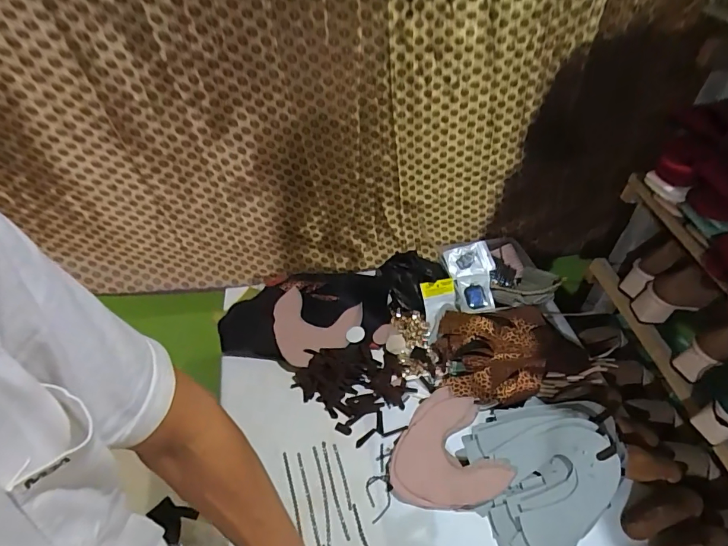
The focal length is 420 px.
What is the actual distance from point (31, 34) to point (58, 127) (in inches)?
5.85

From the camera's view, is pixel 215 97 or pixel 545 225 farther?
pixel 545 225

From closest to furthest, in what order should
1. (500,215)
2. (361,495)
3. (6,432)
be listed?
(6,432), (361,495), (500,215)

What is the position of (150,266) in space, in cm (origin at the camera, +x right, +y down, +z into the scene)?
(-47.0, -1.5, 99.6)

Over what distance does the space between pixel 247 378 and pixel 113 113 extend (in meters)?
0.49

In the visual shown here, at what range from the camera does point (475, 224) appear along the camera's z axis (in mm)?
1011

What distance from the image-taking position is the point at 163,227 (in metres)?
0.93

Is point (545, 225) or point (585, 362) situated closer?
point (585, 362)

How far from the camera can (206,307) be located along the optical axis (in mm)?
1008

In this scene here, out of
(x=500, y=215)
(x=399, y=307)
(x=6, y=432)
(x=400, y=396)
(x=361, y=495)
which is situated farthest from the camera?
(x=500, y=215)

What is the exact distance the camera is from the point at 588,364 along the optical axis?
0.76m

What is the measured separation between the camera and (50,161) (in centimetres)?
78.7

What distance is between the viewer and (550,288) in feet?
2.62

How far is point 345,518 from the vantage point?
1.983 ft

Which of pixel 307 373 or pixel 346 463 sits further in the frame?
pixel 307 373

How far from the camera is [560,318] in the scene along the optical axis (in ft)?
2.84

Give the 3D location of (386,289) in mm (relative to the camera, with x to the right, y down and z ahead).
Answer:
(49, 34, 851)

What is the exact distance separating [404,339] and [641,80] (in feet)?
2.24

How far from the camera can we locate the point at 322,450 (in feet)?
2.21

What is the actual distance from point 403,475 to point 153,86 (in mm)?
732

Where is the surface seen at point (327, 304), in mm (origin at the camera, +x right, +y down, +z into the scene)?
(-70, 64, 876)

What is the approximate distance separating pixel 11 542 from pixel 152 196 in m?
0.75

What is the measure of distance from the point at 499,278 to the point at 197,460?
2.249ft
